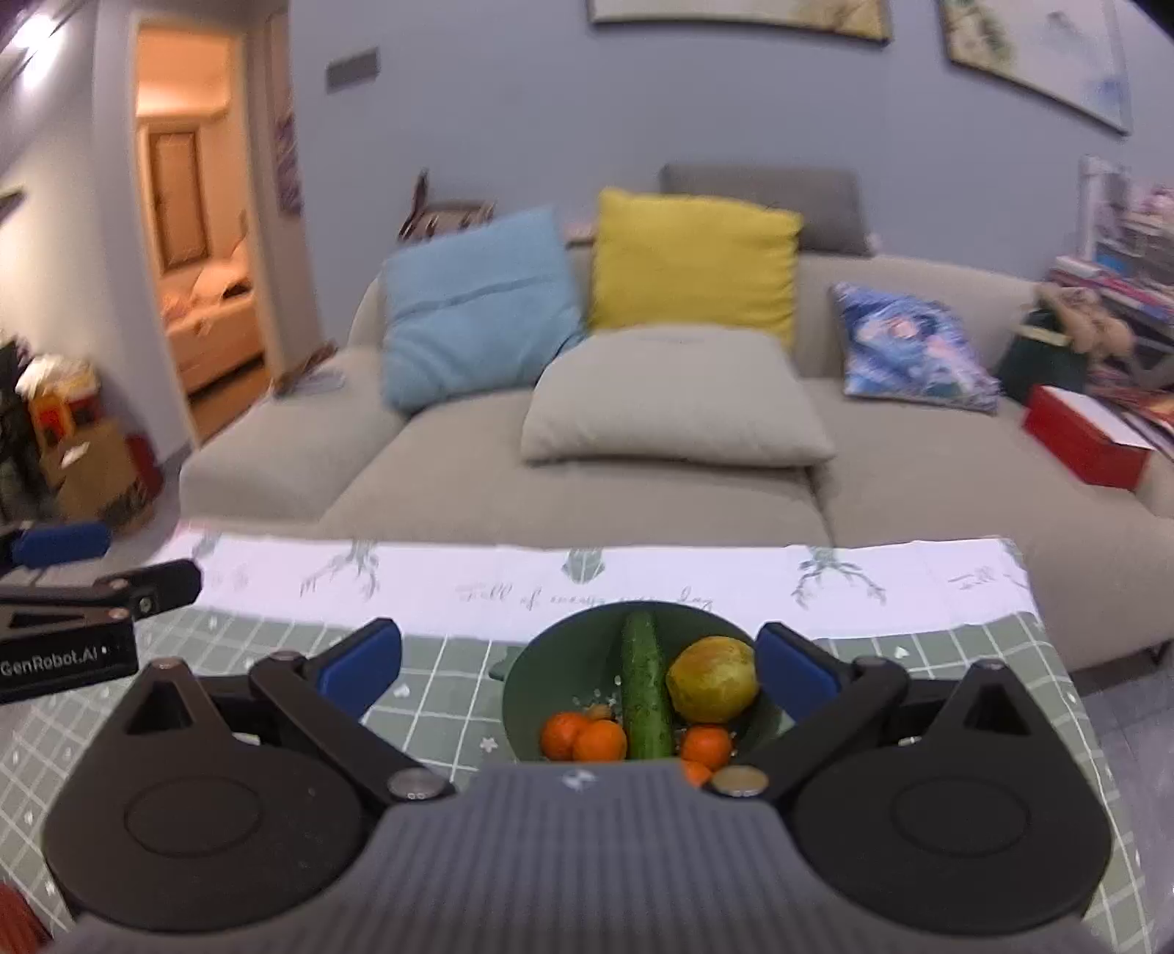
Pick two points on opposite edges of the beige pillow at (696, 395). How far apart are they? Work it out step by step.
True size ≈ 43.7 cm
Edge pixels: (535, 392), (807, 398)
Size in the image = √((807 - 535)² + (398 - 392)²) = 272 px
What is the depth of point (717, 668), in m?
0.364
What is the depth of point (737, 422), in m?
0.751
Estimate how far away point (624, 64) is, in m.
1.082
